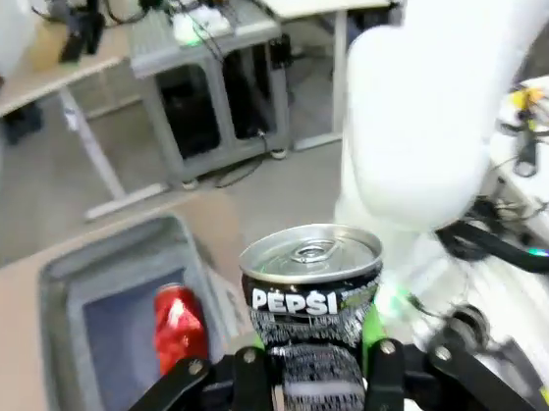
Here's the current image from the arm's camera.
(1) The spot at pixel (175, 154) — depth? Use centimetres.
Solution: 158.5
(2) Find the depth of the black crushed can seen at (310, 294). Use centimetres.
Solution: 10.5
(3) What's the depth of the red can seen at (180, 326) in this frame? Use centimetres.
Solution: 35.9
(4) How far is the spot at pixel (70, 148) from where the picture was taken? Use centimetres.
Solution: 214.0
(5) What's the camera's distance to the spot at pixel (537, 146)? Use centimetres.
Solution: 58.5
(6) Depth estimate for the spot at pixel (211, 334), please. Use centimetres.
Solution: 41.3
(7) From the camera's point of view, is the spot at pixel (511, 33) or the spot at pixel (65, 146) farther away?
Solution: spot at pixel (65, 146)
